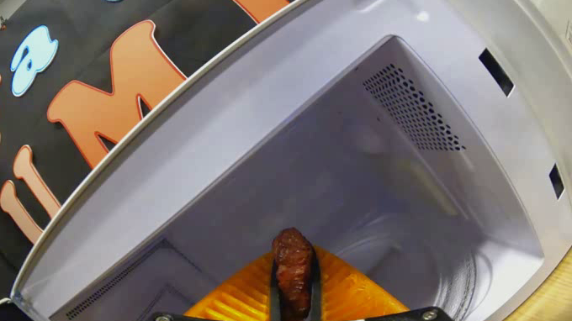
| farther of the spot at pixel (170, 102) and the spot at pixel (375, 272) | The spot at pixel (375, 272). |
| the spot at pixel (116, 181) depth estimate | 7.9 cm. |
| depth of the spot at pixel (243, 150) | 8.2 cm. |
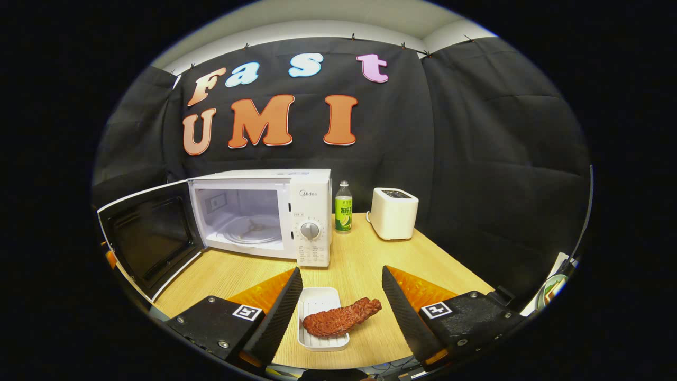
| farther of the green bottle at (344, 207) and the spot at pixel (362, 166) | The spot at pixel (362, 166). |
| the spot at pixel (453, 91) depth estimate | 59.1 cm. |
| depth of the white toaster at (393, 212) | 51.2 cm. |
